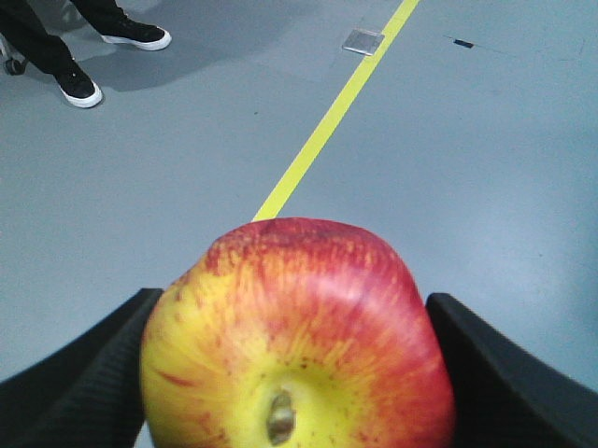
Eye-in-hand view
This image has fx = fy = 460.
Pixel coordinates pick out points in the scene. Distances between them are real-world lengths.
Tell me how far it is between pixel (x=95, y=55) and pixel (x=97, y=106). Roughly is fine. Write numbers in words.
Twenty-eight centimetres
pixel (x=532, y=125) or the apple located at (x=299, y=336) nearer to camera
The apple located at (x=299, y=336)
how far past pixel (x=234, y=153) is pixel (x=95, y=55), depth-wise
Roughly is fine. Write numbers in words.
Thirty-two centimetres
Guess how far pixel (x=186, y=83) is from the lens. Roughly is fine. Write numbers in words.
One hundred sixty-six centimetres
